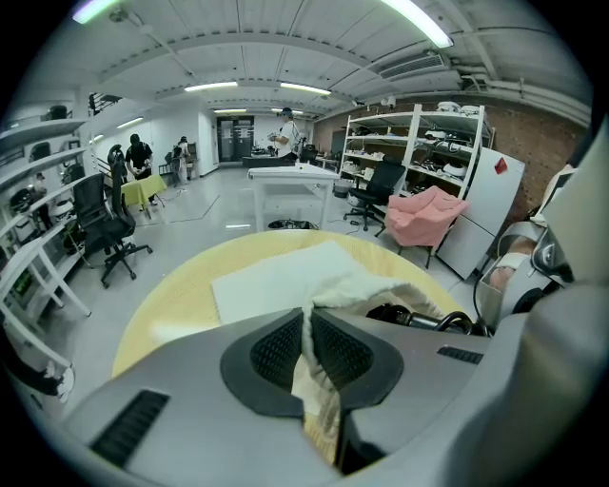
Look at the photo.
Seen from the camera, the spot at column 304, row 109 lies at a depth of 456 centimetres.
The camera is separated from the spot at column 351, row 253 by 34 centimetres.
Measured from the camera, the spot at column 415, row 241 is 131 centimetres away.
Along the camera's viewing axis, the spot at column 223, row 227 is 179 centimetres out.
